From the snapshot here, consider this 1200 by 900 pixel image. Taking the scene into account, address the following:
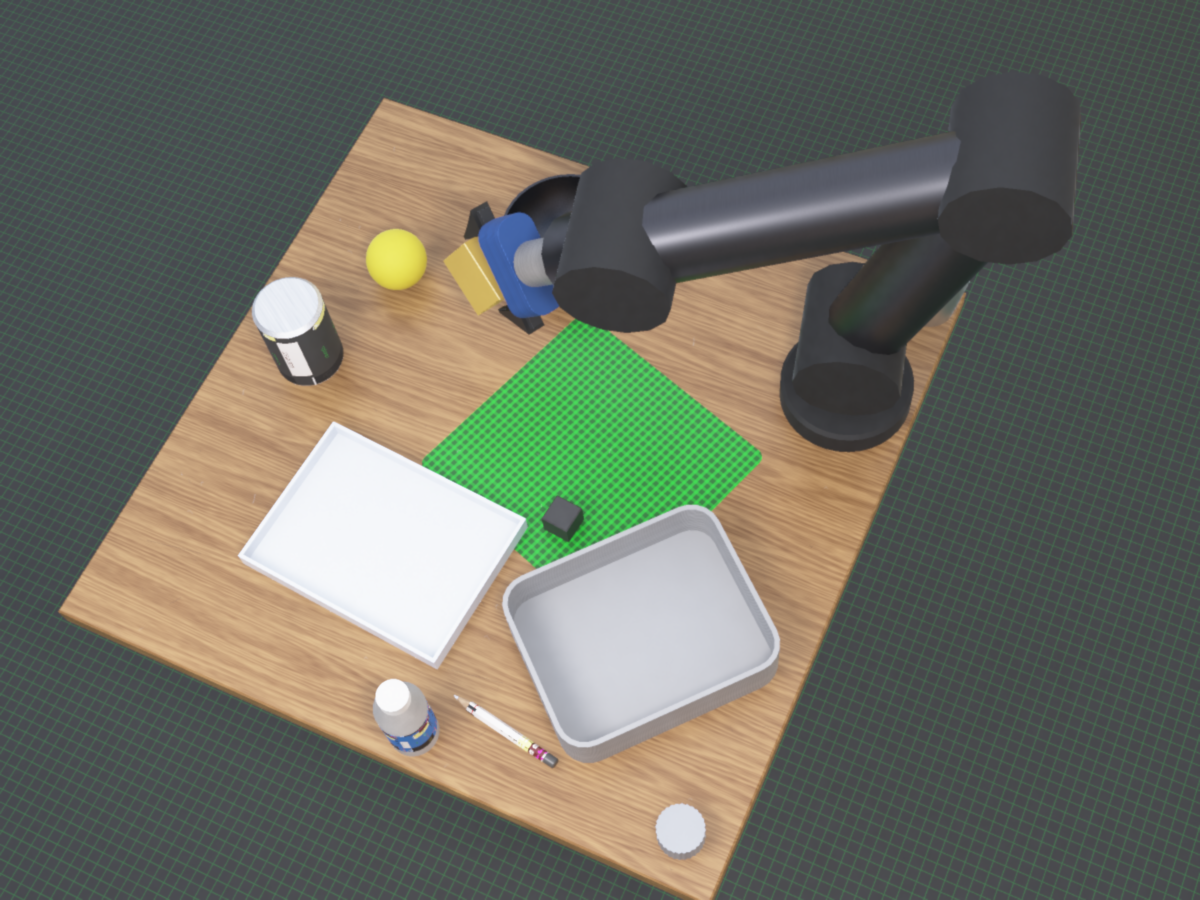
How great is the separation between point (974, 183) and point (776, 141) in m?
1.764

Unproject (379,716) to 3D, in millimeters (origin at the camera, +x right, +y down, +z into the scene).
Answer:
(-202, 245, 1449)

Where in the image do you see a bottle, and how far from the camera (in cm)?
[405,717], 144.2 cm

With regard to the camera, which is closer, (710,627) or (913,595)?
(710,627)

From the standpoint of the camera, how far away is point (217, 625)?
159.6cm

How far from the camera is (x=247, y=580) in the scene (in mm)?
1616

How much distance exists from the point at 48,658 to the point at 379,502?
1197 mm

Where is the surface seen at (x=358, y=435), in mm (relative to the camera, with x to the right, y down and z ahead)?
(-254, -15, 1658)

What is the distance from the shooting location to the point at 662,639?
5.094 ft

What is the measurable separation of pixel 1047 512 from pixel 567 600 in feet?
4.131

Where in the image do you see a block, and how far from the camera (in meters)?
(474, 276), 1.569 meters

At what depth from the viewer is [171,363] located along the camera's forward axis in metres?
2.824

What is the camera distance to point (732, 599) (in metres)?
1.566

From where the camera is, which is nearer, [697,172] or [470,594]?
[470,594]

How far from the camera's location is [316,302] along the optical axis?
1.630 meters

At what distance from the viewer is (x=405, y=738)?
4.815 feet

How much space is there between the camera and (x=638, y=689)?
1.532m

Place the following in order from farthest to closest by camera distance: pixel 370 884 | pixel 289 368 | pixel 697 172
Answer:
pixel 697 172
pixel 370 884
pixel 289 368

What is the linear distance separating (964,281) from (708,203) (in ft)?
0.789
